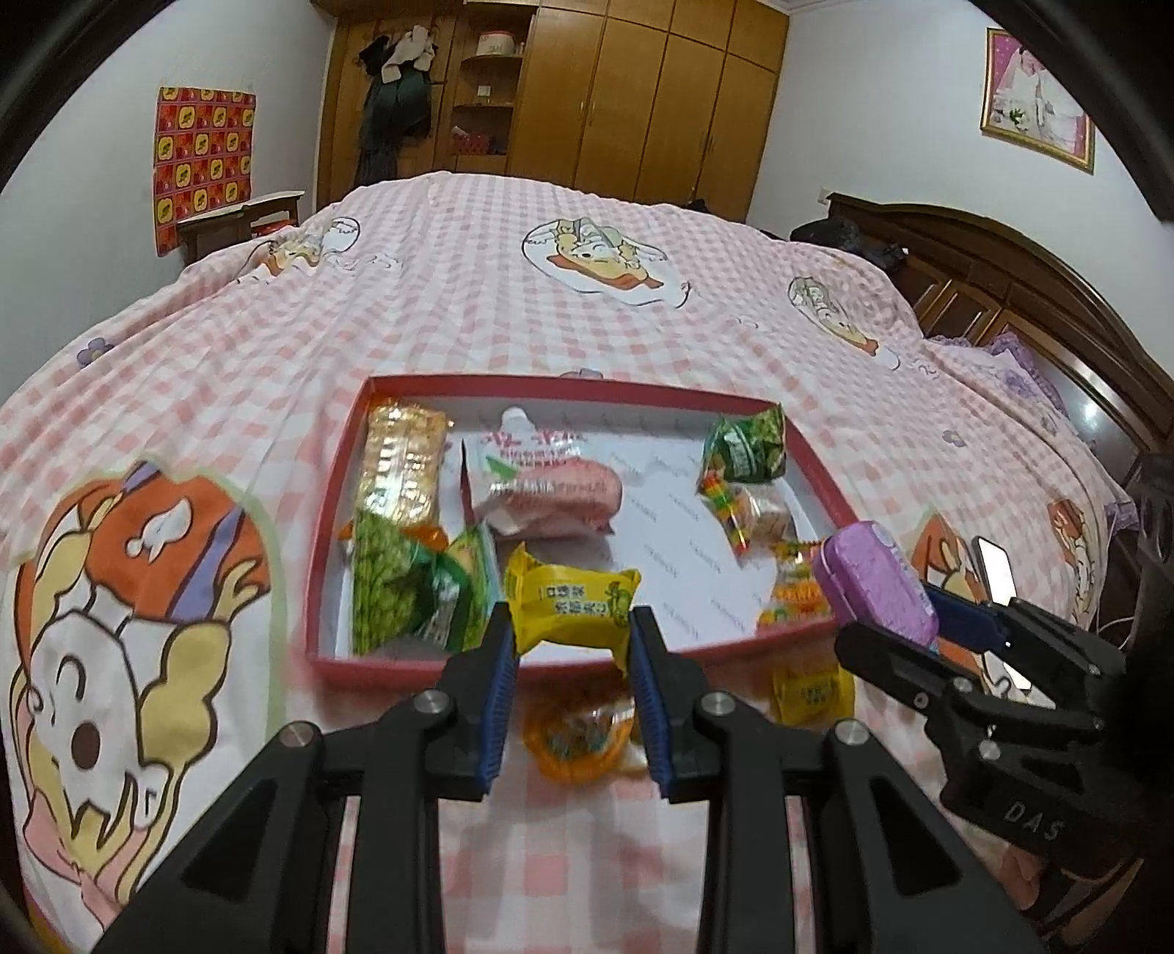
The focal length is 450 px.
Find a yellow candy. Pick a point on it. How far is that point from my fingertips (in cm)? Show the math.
Where the fingertips would meet: pixel (566, 618), depth ~ 13.1 cm
Yellow candy: pixel (560, 604), depth ~ 11.1 cm
Ahead = object depth - fingertip depth = 11.1 - 13.1 = -2.0 cm
Right of the fingertips ~ -0.2 cm
Down from the fingertips ~ -0.9 cm
Distance = sqrt(ahead**2 + right**2 + down**2) = sqrt((-2.0)**2 + (-0.2)**2 + (-0.9)**2) = 2.2 cm
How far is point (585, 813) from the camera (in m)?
0.137
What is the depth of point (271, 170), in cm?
169.7
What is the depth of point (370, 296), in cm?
40.3
